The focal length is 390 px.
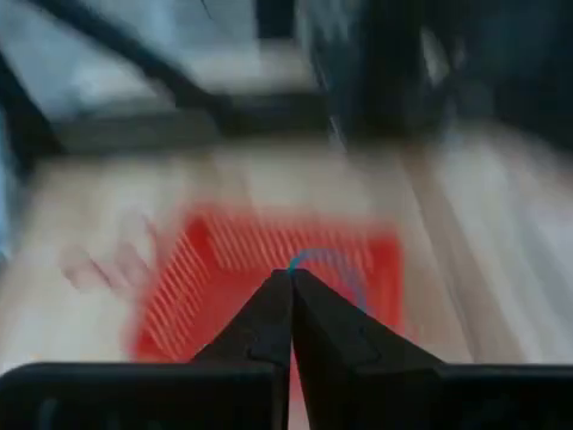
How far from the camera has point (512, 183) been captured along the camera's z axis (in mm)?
369

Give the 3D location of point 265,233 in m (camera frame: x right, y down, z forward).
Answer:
(-0.016, 0.014, 0.283)

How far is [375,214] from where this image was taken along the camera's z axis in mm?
347

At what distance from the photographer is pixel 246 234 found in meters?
0.284

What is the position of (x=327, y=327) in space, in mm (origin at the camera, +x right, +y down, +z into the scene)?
(7, 21, 72)

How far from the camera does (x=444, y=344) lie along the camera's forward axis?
0.900 ft

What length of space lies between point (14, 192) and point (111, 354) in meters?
0.194

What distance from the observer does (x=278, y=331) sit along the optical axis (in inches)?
2.72

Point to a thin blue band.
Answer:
(321, 253)

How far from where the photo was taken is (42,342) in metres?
0.272

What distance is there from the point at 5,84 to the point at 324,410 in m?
0.380

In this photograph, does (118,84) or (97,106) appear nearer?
(97,106)

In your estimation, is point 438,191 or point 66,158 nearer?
point 438,191

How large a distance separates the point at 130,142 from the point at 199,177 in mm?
86

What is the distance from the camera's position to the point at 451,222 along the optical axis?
13.42 inches

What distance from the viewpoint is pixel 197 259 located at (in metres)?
0.282

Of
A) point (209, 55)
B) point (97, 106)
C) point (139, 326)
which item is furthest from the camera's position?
point (209, 55)

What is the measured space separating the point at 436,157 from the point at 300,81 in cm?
18.0
